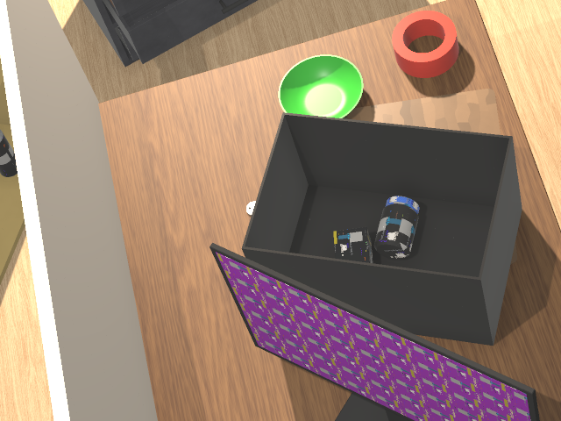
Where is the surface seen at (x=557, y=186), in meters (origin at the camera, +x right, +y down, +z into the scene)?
(0.591, -0.052, 3.448)

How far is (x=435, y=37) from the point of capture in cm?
294.0

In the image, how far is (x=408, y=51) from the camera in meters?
2.88

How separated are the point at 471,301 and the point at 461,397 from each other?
10.57 inches

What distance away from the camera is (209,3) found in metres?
3.60

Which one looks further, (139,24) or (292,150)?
(139,24)

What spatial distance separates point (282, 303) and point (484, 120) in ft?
2.21

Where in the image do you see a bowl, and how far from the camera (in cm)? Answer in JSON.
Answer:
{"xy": [321, 87], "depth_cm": 292.6}

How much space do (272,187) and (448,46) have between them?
1.536 ft

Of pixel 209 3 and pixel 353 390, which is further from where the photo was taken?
pixel 209 3

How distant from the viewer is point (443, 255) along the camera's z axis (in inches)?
106.15

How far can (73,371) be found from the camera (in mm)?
2095

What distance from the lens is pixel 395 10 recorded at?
148.90 inches

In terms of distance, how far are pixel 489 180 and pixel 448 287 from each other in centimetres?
27.3

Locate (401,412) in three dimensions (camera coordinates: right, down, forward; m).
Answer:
(0.184, 0.305, 2.438)

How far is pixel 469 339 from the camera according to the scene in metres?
2.60

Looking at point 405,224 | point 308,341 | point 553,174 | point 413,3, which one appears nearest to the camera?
point 308,341

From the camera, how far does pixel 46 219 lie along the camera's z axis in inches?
86.86
